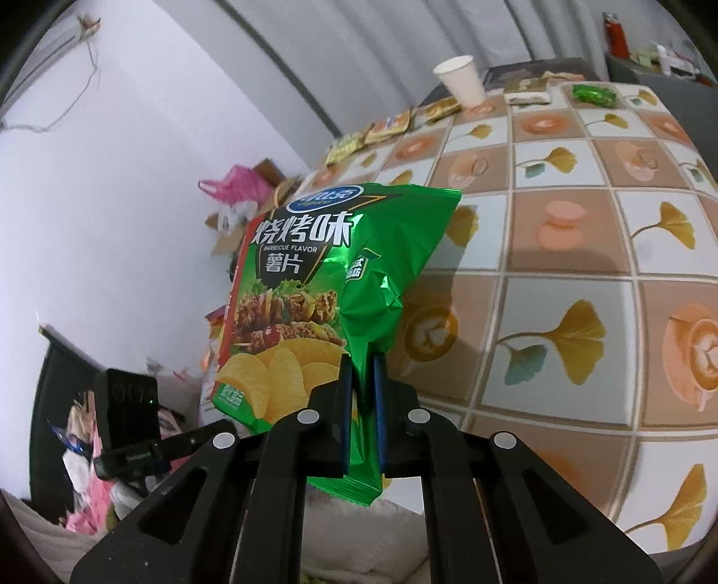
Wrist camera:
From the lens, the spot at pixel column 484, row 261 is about 188 millimeters away.
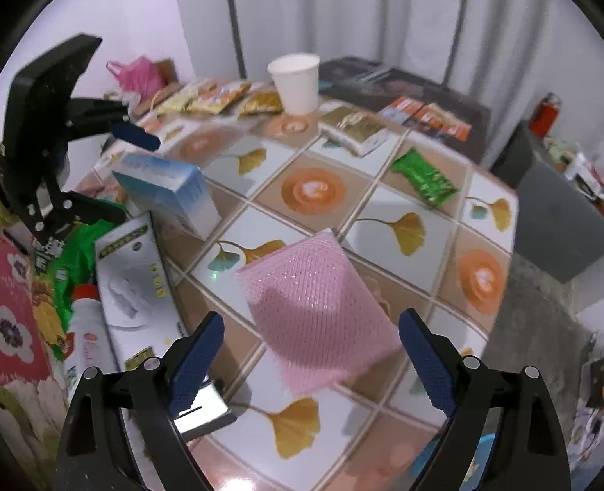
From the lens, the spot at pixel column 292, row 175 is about 261 millimeters away.
